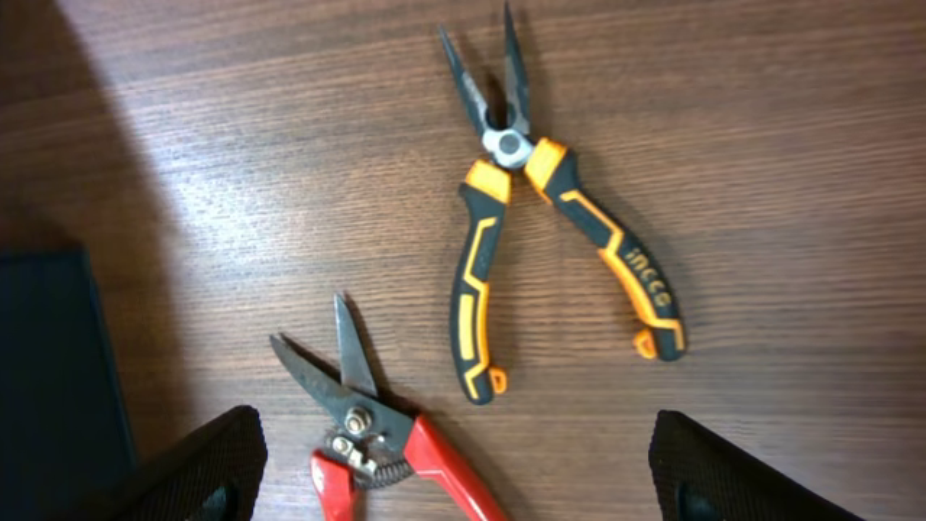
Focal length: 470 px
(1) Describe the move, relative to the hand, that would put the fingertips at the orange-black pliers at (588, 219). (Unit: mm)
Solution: 50 millimetres right, 9 millimetres up, 102 millimetres forward
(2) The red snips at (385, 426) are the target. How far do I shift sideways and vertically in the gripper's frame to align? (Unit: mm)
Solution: 34 millimetres left, 89 millimetres down
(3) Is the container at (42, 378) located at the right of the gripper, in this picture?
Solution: No
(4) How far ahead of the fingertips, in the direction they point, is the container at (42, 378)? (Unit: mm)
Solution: Around 101 millimetres
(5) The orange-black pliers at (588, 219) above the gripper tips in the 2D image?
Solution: Yes
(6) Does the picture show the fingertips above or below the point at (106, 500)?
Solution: Above
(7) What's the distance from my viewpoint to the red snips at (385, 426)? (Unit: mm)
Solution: Around 217 millimetres
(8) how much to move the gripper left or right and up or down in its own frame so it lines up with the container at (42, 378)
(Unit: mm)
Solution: 195 millimetres left, 70 millimetres down
